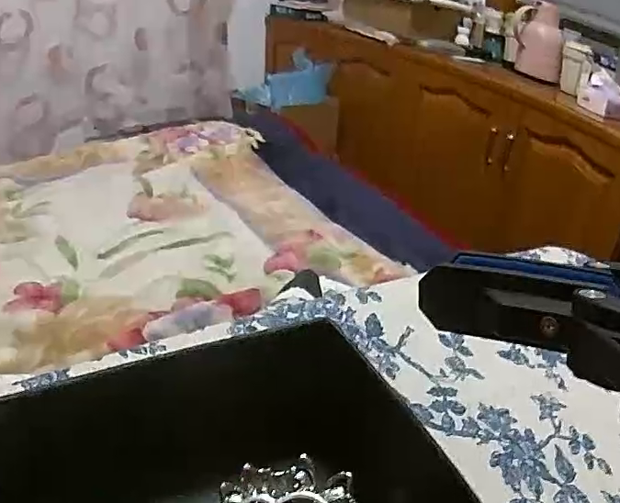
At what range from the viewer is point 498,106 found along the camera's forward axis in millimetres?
1452

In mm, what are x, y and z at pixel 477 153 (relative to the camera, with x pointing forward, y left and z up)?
(1536, -470, 292)

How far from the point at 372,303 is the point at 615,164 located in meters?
1.161

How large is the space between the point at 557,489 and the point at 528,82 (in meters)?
1.552

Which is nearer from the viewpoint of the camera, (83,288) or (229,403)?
(229,403)

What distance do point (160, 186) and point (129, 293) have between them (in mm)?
392

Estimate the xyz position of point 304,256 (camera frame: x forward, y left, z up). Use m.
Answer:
(0.900, 0.009, -0.008)

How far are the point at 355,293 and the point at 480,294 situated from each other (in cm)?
17.0

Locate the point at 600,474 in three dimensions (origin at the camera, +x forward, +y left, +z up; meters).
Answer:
(0.228, -0.142, -0.092)

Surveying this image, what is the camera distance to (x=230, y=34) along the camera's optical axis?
2.128 meters

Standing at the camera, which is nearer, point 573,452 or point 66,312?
point 573,452

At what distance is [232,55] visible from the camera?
216.6 centimetres

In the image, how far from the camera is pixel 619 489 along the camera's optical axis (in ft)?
0.728

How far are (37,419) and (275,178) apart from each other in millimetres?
1071

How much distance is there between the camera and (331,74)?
1956 mm

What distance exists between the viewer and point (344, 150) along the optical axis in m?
1.987

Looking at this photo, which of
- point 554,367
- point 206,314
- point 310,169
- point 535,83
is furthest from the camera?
point 535,83

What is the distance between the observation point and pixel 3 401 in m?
0.142

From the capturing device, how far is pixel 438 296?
155 mm

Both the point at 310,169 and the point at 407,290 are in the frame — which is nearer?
the point at 407,290

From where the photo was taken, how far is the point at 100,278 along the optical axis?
0.806 m

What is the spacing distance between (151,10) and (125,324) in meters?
1.582

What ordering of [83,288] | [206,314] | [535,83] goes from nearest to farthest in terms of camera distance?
[206,314]
[83,288]
[535,83]
